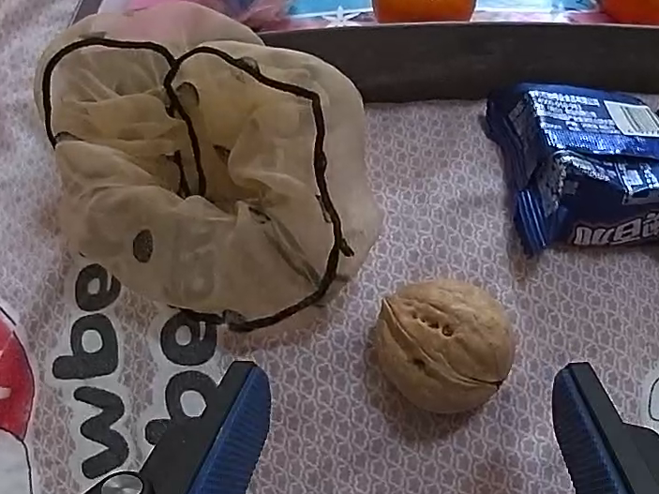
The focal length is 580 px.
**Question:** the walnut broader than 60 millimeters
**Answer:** no

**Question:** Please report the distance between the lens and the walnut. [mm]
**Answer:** It's 130 millimeters away.

